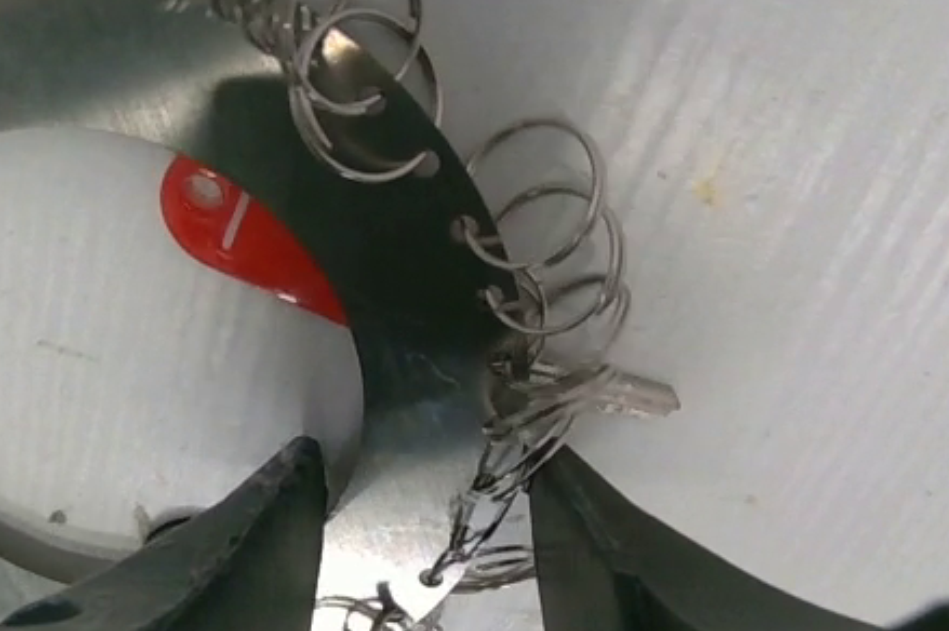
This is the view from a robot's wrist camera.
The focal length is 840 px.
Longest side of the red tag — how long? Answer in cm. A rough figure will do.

Roughly 3 cm at its longest.

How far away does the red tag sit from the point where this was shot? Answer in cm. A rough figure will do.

Looks like 13 cm.

